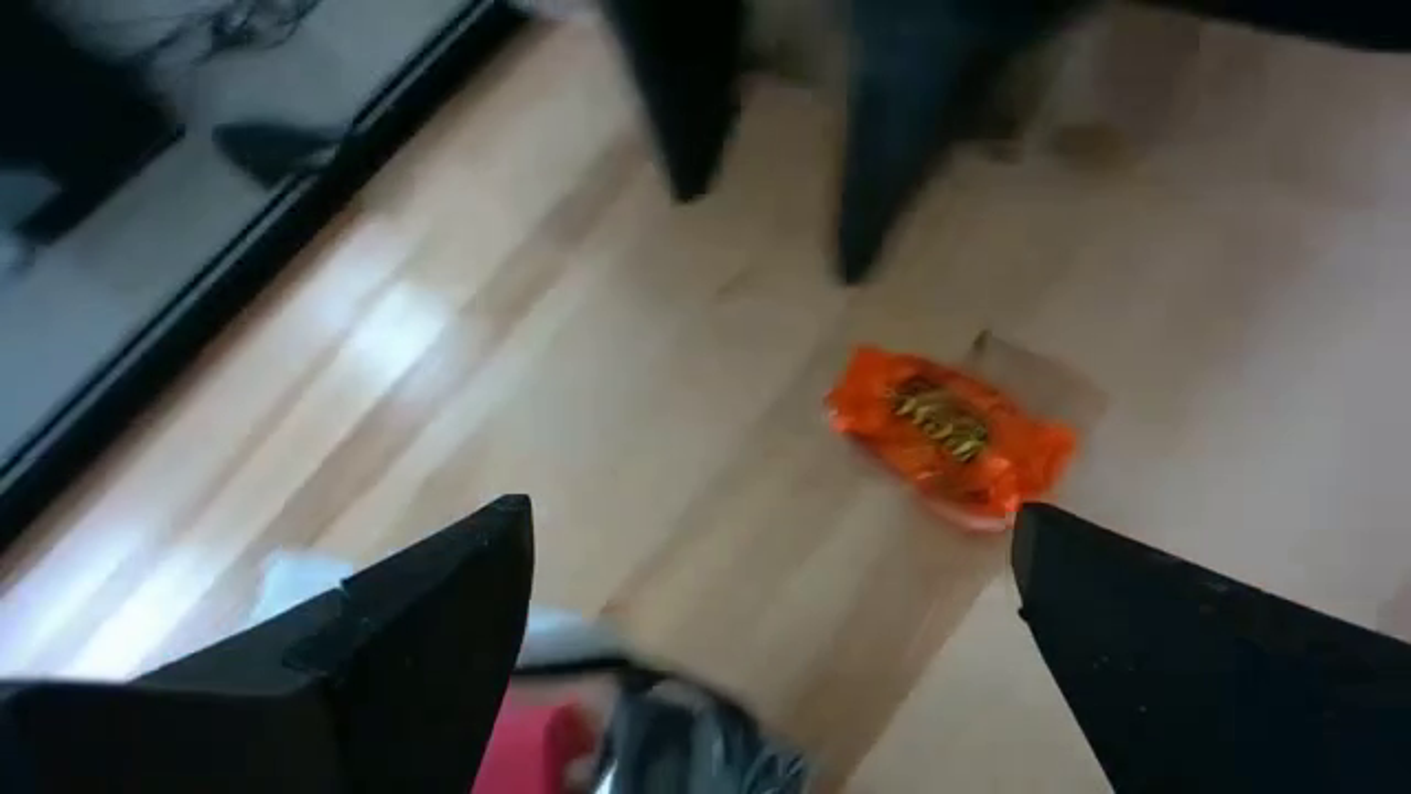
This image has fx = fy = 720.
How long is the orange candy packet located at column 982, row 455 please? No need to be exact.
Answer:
7 cm.
